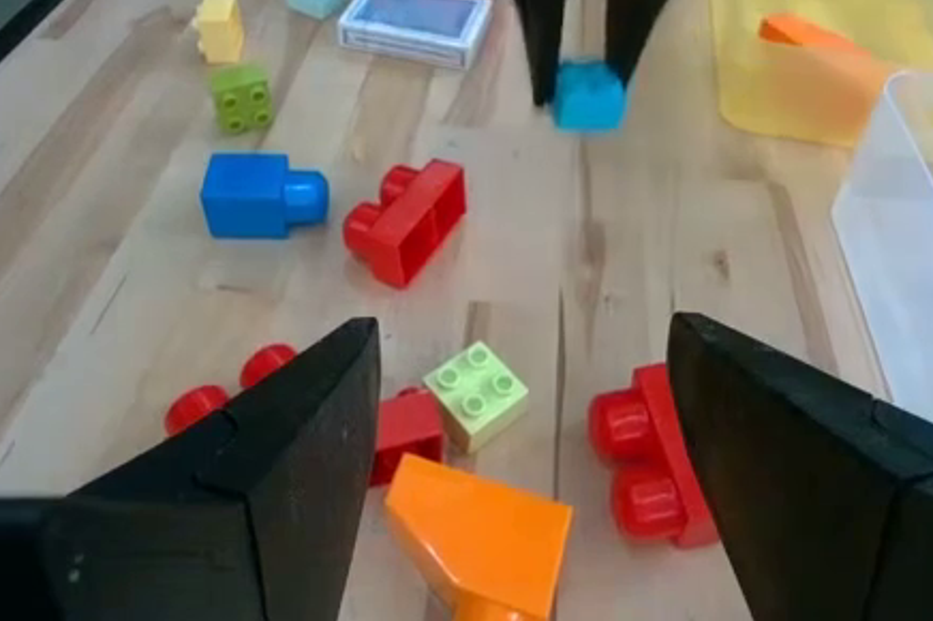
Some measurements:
If the robot picked up the blue block @ (266, 198), it would carry it to the orange block @ (480, 529) by moving it to the right in the frame.
The answer for where the blue block @ (266, 198) is vertically in the image relative to the green block @ (473, 386) is up.
The vertical direction in the picture that takes the blue block @ (266, 198) to the orange block @ (480, 529) is down.
